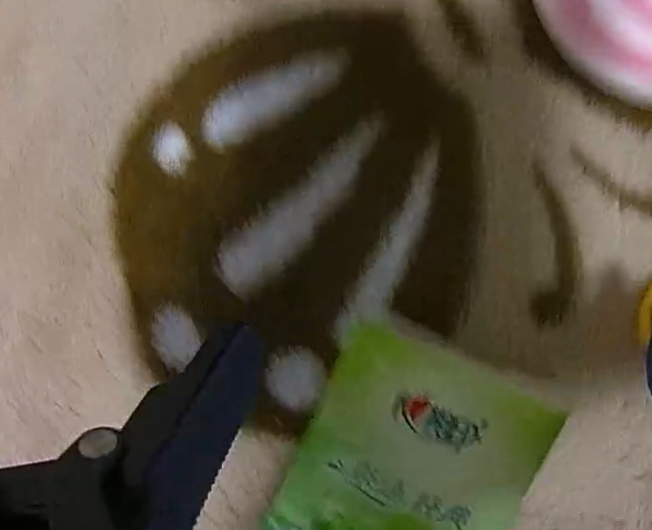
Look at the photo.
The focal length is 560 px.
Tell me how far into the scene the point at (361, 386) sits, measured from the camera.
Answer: Roughly 14.8 centimetres from the viewpoint.
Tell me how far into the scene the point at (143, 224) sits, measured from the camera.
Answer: Roughly 15.7 centimetres from the viewpoint.
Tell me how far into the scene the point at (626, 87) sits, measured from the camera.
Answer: Roughly 10.6 centimetres from the viewpoint.
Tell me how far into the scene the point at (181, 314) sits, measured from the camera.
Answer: Roughly 15.4 centimetres from the viewpoint.
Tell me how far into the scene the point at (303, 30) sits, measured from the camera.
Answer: Roughly 14.6 centimetres from the viewpoint.
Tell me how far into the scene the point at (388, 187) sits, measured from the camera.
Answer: Roughly 14.4 centimetres from the viewpoint.
